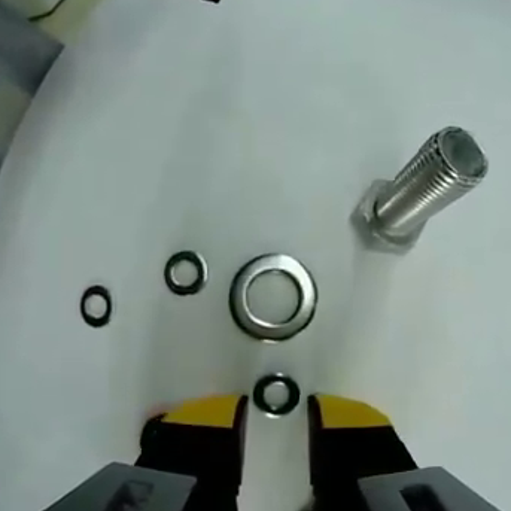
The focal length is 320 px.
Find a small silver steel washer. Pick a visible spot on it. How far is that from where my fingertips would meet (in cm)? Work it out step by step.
Where the fingertips would meet: pixel (272, 400), depth ≈ 12.5 cm
Small silver steel washer: pixel (286, 265), depth ≈ 13.2 cm
Forward = object depth - fingertip depth = 13.2 - 12.5 = 0.7 cm
Right of the fingertips ≈ 0.6 cm
Down from the fingertips ≈ -5.8 cm
Total distance = √(forward² + right² + down²) = √(0.7² + 0.6² + (-5.8)²) = 5.9 cm
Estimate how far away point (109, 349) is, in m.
0.128
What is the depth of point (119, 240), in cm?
13.8
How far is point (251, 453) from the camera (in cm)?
11.8
